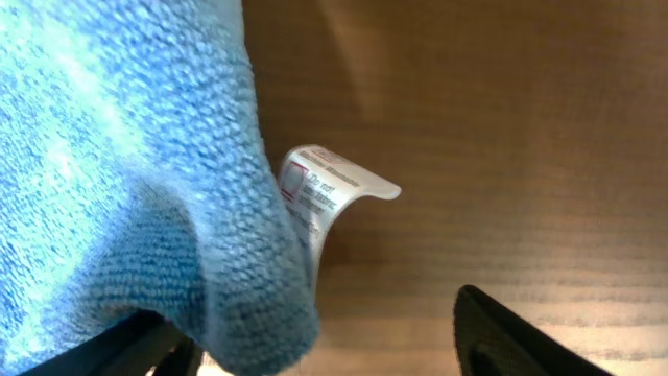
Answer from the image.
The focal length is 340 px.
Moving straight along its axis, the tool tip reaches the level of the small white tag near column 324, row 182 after 0.5 in.
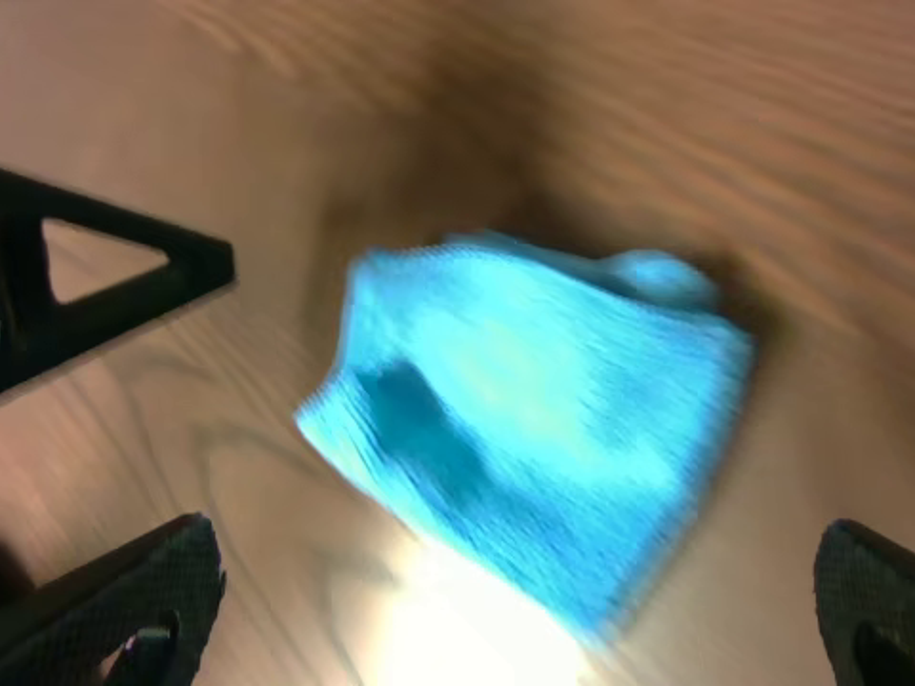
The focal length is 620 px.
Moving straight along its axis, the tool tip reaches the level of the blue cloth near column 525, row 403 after 5.6 in.
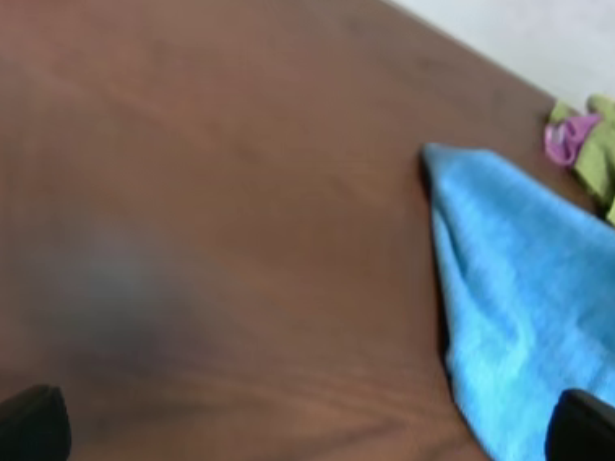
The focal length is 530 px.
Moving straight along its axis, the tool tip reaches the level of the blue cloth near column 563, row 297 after 11.5 in.
